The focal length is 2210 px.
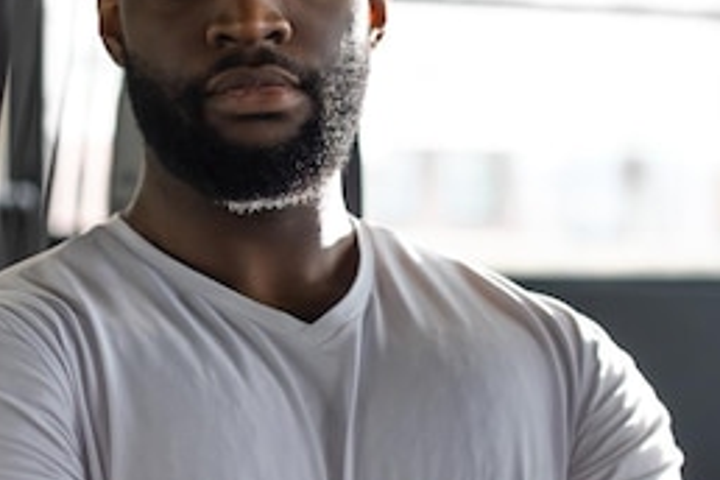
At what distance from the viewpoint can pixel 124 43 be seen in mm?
1491

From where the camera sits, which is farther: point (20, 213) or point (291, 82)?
point (20, 213)

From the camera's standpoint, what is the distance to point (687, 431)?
4.59 meters

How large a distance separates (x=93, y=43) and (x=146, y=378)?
73 centimetres

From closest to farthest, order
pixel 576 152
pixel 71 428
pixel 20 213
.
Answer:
pixel 71 428, pixel 20 213, pixel 576 152

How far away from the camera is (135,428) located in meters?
1.37

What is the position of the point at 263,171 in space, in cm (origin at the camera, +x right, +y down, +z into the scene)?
(-6, -4, 145)

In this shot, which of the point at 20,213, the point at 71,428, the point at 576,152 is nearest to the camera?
the point at 71,428

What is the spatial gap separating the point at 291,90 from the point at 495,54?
318cm

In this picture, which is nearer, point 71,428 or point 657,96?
point 71,428

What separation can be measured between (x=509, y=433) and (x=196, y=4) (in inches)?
13.6

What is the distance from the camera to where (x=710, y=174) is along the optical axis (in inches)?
187

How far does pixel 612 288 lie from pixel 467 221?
13.1 inches

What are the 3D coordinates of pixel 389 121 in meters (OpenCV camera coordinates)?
(0.06, -0.24, 4.46)

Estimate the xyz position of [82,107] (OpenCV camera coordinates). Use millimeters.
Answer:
(-256, -122, 2071)

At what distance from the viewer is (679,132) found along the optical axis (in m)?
4.73

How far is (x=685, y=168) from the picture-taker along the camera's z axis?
15.5 ft

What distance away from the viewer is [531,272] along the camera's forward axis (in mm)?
4526

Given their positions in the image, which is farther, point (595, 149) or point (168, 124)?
point (595, 149)

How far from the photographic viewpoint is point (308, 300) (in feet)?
4.93

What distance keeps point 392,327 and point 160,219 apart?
0.17 metres

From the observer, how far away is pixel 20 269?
1.46m

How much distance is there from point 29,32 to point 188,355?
56cm
